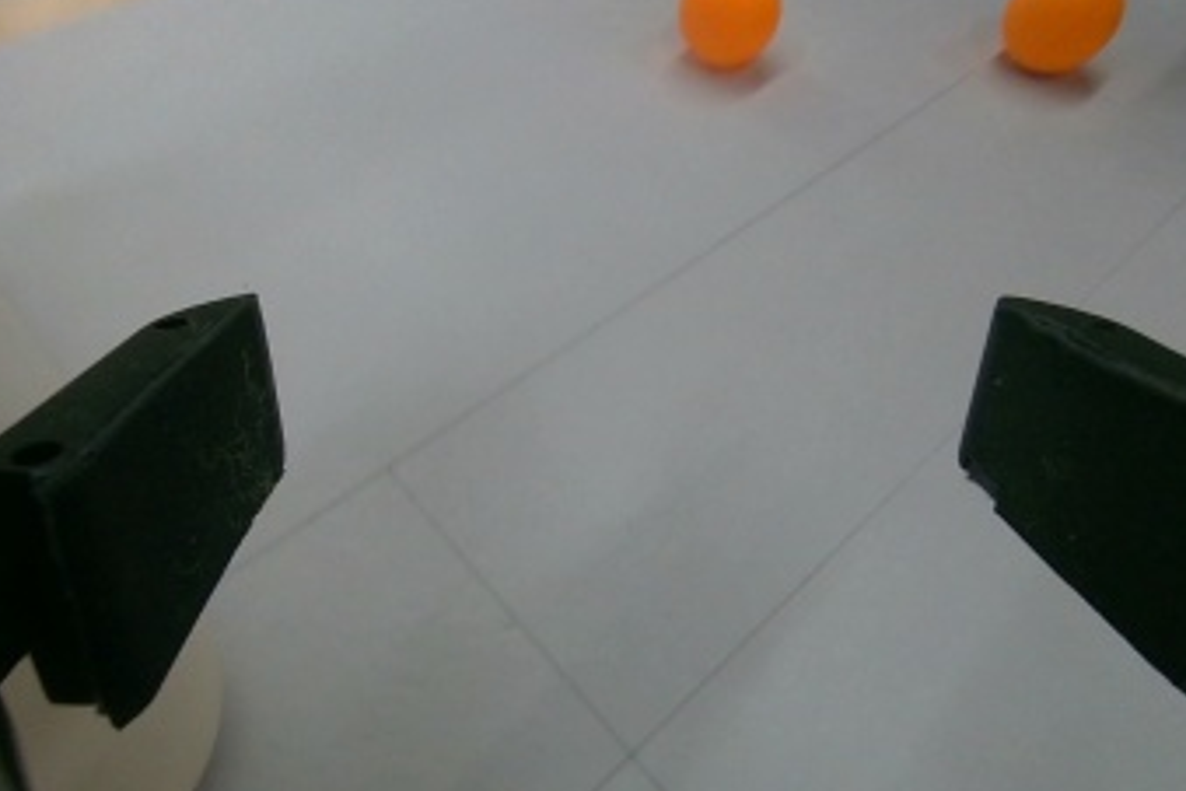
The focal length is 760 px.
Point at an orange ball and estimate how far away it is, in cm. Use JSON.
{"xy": [715, 19], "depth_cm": 28.7}
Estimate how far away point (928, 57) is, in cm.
31.8
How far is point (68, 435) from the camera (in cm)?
6.4
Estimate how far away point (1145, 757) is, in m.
0.156
